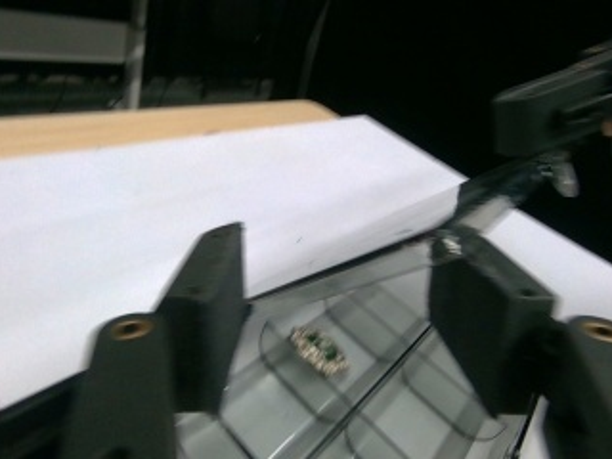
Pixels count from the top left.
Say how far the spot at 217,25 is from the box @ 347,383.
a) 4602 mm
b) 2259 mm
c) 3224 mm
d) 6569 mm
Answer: b)
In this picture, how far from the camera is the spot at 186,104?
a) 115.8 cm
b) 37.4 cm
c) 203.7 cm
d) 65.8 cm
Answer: c)
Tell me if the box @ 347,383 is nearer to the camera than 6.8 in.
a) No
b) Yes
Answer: a)
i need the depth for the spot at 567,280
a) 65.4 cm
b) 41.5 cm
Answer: b)
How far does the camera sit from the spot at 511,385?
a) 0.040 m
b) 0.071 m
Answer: b)
